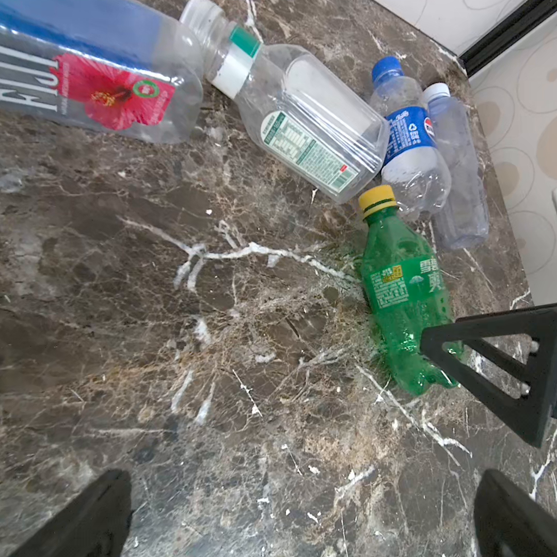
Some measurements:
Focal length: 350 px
Prompt: Quick one: in the image, is the blue-capped Pepsi bottle at pixel 408,140 right of the Fiji bottle at pixel 67,65 or left of it? Format: JSON
Response: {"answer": "right"}

Prompt: Destination is the blue-capped Pepsi bottle at pixel 408,140. Moving the Fiji bottle at pixel 67,65 there: closer to the camera or farther from the camera? Format: JSON
Response: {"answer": "farther"}

Prompt: To end up at the green bottle at pixel 402,290, should the Fiji bottle at pixel 67,65 be nudged left or right? Format: JSON
Response: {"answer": "right"}

Prompt: Which way in the image, up or down, should the robot move the blue-capped Pepsi bottle at pixel 408,140 to put it at the green bottle at pixel 402,290? Format: JSON
Response: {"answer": "down"}

